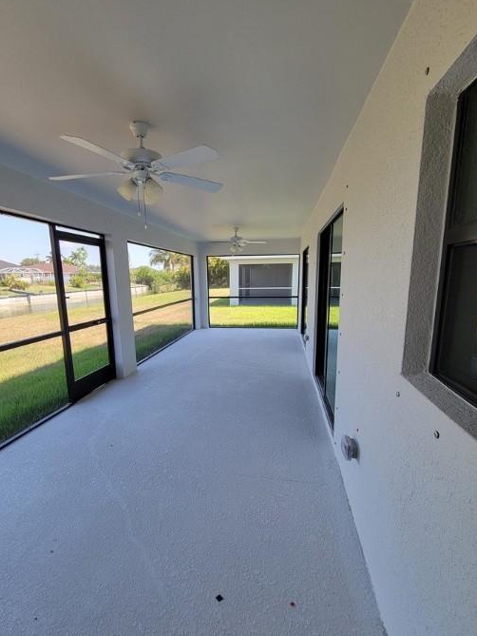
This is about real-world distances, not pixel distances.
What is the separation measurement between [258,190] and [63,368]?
3289 millimetres

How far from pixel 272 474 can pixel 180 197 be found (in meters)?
3.16

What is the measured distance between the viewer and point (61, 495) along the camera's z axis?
74.3 inches

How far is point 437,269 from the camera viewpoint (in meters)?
1.07

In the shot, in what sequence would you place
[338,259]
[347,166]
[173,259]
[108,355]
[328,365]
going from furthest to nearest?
[173,259]
[108,355]
[328,365]
[338,259]
[347,166]

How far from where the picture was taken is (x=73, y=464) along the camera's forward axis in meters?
2.22

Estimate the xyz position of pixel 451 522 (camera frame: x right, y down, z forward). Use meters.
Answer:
(0.60, 0.58, 0.78)

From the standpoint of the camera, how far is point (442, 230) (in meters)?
1.04

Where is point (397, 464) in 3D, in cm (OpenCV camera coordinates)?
(65, 61, 114)

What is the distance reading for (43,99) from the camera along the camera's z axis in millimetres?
1550

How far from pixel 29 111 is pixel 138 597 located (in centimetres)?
274

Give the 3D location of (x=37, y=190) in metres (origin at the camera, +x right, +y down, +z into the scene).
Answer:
(-2.02, -1.26, 2.73)

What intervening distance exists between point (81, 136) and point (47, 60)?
0.73 m

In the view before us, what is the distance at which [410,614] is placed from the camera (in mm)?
987

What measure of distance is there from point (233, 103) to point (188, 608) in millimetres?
2665

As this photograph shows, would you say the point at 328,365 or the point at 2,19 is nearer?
the point at 2,19

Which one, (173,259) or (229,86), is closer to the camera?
(229,86)

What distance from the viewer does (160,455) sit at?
2347 mm

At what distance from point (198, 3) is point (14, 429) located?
3.55 m

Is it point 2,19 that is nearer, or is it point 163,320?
point 2,19

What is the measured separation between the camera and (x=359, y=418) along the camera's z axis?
66.5 inches

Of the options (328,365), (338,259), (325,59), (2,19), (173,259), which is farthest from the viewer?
(173,259)

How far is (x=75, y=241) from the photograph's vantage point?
346 centimetres
